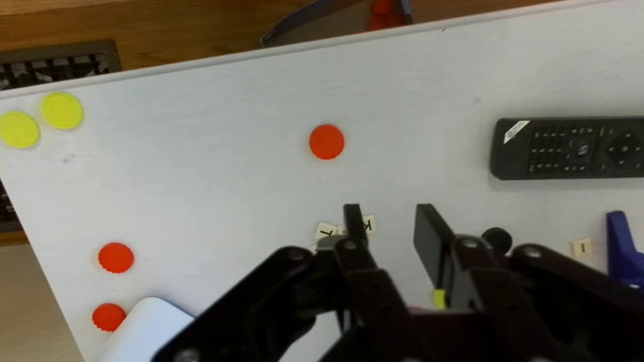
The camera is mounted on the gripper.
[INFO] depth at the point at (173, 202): 36 cm.
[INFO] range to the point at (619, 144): 32 cm.
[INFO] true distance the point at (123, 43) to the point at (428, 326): 103 cm.
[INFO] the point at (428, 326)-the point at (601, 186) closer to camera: The point at (428, 326).
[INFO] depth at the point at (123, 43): 89 cm.
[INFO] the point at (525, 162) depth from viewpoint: 33 cm.
